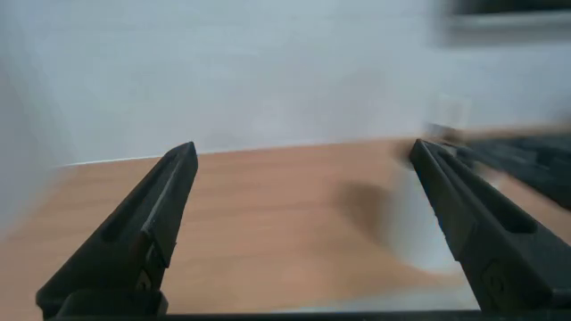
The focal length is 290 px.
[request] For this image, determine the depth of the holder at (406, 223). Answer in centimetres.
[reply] 54 centimetres
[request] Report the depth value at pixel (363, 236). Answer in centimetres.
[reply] 63 centimetres
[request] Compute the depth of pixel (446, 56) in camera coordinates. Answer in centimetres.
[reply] 92 centimetres
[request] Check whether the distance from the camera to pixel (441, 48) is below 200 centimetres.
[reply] yes
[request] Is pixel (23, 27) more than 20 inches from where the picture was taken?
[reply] yes
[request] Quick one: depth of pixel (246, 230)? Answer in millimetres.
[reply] 652 millimetres
